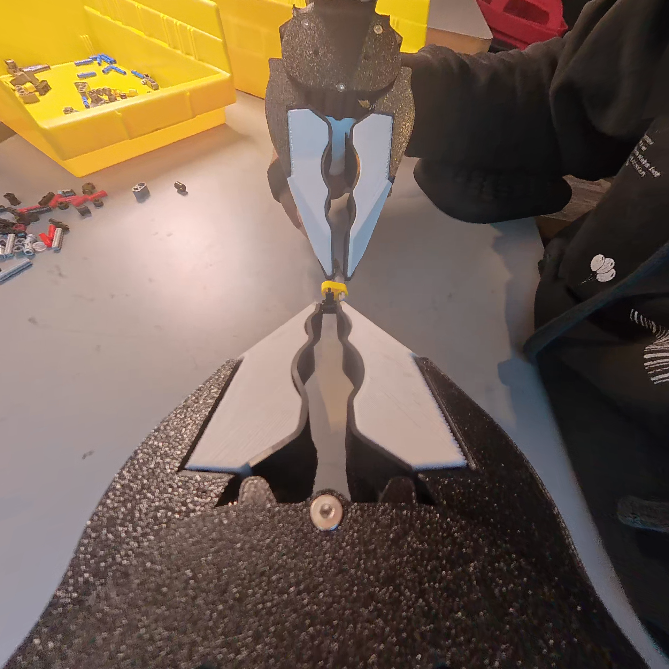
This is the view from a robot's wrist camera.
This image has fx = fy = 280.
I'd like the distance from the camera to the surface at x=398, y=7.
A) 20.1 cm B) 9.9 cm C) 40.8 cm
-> C) 40.8 cm
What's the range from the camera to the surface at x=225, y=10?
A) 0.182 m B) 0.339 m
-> B) 0.339 m
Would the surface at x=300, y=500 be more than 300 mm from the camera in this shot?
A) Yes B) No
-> B) No
